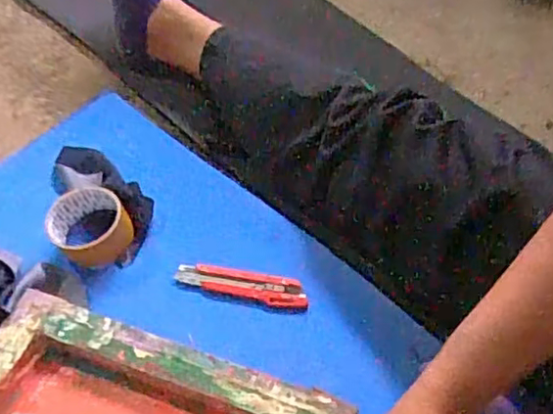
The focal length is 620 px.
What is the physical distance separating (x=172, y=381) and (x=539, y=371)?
1.157 feet

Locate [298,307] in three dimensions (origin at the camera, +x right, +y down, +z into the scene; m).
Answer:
(0.025, 0.110, 0.673)

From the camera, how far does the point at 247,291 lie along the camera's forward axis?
691 mm

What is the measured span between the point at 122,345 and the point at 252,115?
324 millimetres

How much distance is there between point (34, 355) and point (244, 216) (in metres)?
0.260

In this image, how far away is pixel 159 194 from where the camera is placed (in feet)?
2.541

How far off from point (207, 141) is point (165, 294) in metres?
0.236

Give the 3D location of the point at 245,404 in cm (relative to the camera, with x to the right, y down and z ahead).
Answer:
(-2.9, 18.9, 59.3)

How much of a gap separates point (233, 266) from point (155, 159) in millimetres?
192

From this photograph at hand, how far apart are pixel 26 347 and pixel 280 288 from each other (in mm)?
257

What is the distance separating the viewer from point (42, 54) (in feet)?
3.174

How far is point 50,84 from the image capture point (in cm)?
94.4

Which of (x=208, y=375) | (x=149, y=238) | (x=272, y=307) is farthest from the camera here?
(x=149, y=238)

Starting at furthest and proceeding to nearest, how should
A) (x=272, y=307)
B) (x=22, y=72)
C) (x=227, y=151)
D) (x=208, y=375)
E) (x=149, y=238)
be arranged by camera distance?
(x=22, y=72), (x=227, y=151), (x=149, y=238), (x=272, y=307), (x=208, y=375)

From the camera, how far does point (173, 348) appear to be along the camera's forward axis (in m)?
0.641

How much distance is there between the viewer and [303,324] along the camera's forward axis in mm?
671

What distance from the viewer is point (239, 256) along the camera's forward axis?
0.713 m

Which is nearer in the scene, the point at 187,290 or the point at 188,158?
the point at 187,290

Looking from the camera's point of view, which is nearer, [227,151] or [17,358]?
[17,358]

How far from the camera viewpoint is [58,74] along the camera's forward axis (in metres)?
0.955

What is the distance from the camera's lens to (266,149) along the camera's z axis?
31.54 inches

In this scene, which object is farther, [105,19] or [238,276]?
[105,19]

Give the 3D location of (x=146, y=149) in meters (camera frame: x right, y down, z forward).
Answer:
(-0.161, -0.072, 0.817)
